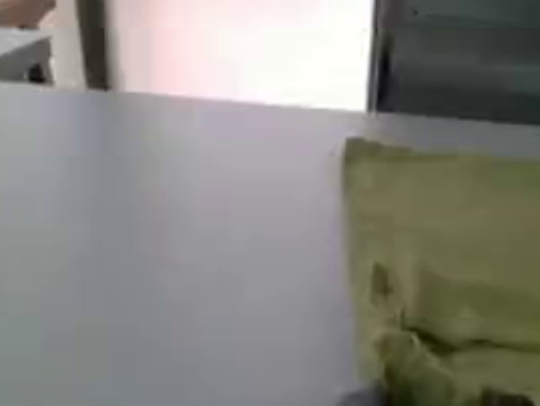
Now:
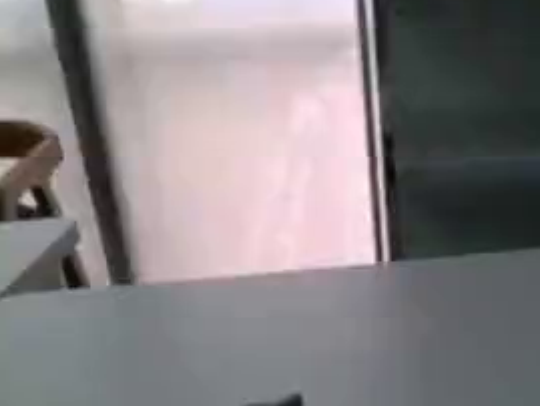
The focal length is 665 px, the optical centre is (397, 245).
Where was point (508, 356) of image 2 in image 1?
[465, 197]
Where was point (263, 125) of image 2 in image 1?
[269, 9]
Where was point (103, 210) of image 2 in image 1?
[93, 70]
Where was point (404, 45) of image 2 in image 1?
out of view
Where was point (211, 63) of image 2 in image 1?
out of view
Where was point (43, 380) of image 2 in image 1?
out of view
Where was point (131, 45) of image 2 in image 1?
out of view
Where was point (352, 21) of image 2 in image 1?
out of view
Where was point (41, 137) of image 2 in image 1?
out of view
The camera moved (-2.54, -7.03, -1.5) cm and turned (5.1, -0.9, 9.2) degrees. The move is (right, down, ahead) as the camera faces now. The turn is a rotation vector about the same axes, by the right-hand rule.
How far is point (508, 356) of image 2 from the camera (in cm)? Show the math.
Same point in image 1: (465, 197)
Lens distortion: small
With the camera's turn undone = (465, 197) rotated by (-5.1, 0.9, -9.2) degrees = (471, 245)
Parallax in y = 245 - 356 = -111 px
Pixels from centre = 245 - 245 = 0 px
Depth = (focal length * move down - pixels from centre * move ahead) / parallax = (665 * (-7.03) - 0 * (-1.5)) / (-111) = (-4674.95 - 0) / (-111) = -4674.95 / (-111) = 42.1 cm
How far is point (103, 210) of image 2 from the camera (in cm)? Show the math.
Same point in image 1: (93, 70)
Lens distortion: small
With the camera's turn undone = (93, 70) rotated by (-5.1, 0.9, -9.2) degrees = (91, 181)
Parallax in y = 181 - 210 = -29 px
Pixels from centre = 181 - 245 = -64 px
Depth = (focal length * move down - pixels from centre * move ahead) / parallax = (665 * (-7.03) - (-64) * (-1.5)) / (-29) = (-4674.95 - 96) / (-29) = -4770.95 / (-29) = 164.5 cm
